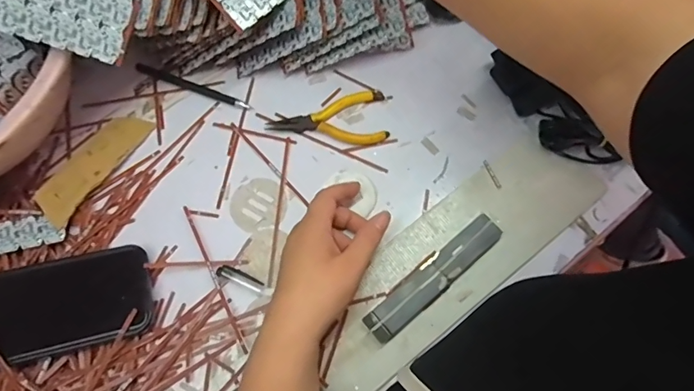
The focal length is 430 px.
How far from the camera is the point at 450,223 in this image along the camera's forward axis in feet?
1.30

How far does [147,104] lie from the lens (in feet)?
1.50

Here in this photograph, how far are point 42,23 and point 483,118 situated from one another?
0.40 metres

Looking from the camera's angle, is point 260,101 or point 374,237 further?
point 260,101

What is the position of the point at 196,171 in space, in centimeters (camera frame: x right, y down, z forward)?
(-15.1, -2.4, 43.2)

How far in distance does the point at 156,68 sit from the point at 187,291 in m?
0.24

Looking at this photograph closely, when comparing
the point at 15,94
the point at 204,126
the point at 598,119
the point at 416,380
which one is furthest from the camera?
the point at 204,126

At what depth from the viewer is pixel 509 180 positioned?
1.345ft

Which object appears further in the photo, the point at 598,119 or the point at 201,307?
the point at 201,307

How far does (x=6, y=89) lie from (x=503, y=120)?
1.472 feet

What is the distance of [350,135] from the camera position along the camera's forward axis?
0.43 m

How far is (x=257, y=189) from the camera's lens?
0.42m

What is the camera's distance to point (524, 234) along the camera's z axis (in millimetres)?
393

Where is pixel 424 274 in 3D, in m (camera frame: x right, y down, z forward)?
(0.065, 0.067, 0.363)

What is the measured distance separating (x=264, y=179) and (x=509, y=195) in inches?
9.26

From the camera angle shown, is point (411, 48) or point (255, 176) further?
point (411, 48)

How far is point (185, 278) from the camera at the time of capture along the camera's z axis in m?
0.40

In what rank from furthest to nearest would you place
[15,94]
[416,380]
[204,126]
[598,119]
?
[204,126], [15,94], [598,119], [416,380]

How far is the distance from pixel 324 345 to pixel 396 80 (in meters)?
0.28

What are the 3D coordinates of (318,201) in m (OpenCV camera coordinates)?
(-0.024, 0.005, 0.363)

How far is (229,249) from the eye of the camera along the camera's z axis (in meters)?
0.40

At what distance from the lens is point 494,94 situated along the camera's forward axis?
0.45 meters

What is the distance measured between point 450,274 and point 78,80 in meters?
0.44
